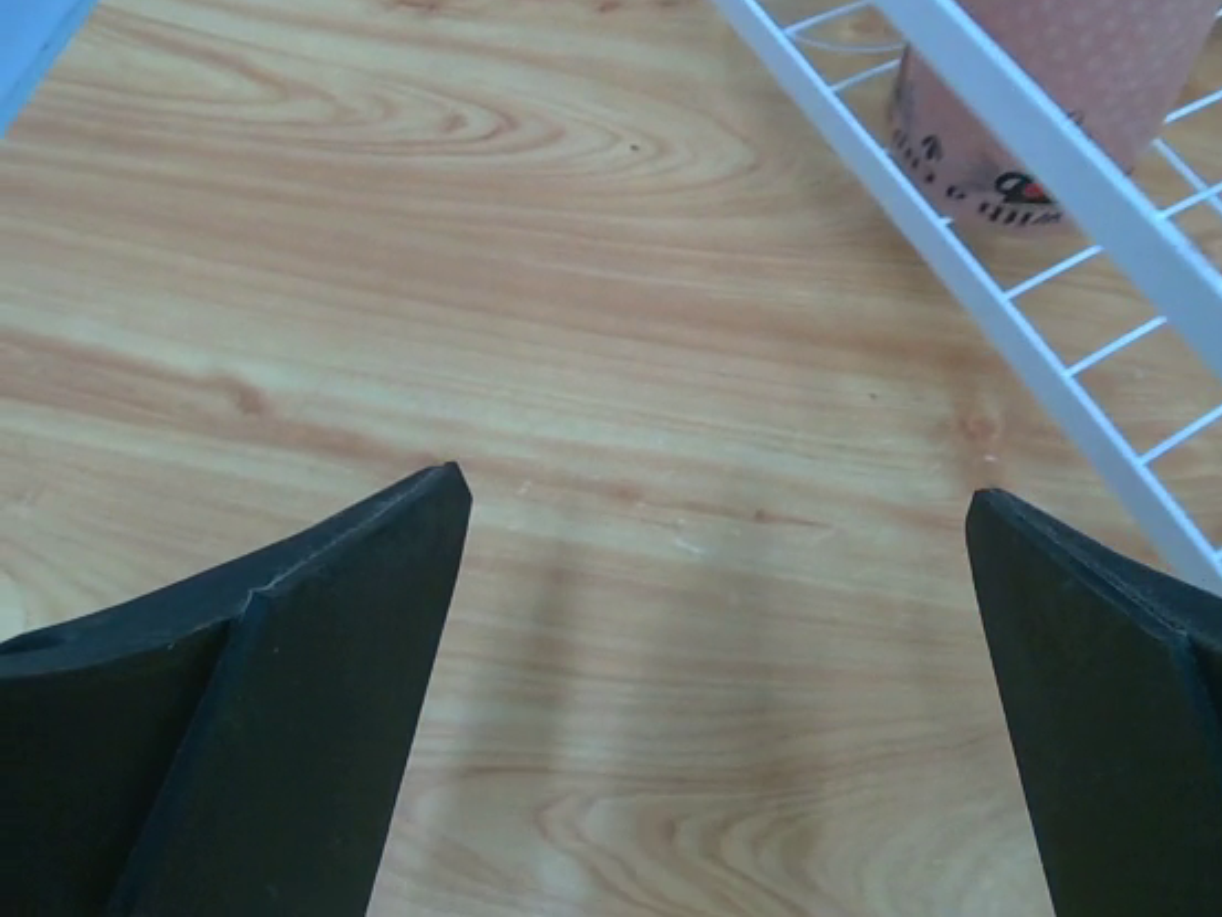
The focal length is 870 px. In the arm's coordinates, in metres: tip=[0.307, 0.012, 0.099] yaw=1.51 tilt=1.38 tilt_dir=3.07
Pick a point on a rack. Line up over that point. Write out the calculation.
Rack: pixel (1150, 279)
Where the gripper would land: (699, 625)
Gap right in the image ≈ 0.078 m
Gap up in the image ≈ 0.040 m
Image right, in the arm's axes = (cos(yaw), sin(yaw)) = (cos(1.51), sin(1.51)) = (0.061, 0.998)
Image up, in the arm's axes = (-sin(yaw), cos(yaw)) = (-0.998, 0.061)
Move = gap right × image right + gap up × image up = 0.078 × (0.061, 0.998) + 0.040 × (-0.998, 0.061) = (-0.035, 0.080) m
Goal = tip + move = (0.307, 0.012) + (-0.035, 0.080) = (0.272, 0.092) m
Distance to move = √((-0.035)² + 0.080²) = 0.087 m
Lined up before the move (within 0.02 m)? 0.087 ≥ 0.02, so no
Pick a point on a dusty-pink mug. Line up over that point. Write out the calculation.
Dusty-pink mug: pixel (1061, 36)
Where the gripper would land: (699, 625)
Gap right in the image ≈ 0.069 m
Gap up in the image ≈ 0.098 m
Image right, in the arm's axes = (cos(yaw), sin(yaw)) = (cos(1.51), sin(1.51)) = (0.061, 0.998)
Image up, in the arm's axes = (-sin(yaw), cos(yaw)) = (-0.998, 0.061)
Move = gap right × image right + gap up × image up = 0.069 × (0.061, 0.998) + 0.098 × (-0.998, 0.061) = (-0.094, 0.075) m
Goal = tip + move = (0.307, 0.012) + (-0.094, 0.075) = (0.213, 0.087) m
Distance to move = √((-0.094)² + 0.075²) = 0.120 m
Lined up before the move (within 0.02 m)? 0.120 ≥ 0.02, so no
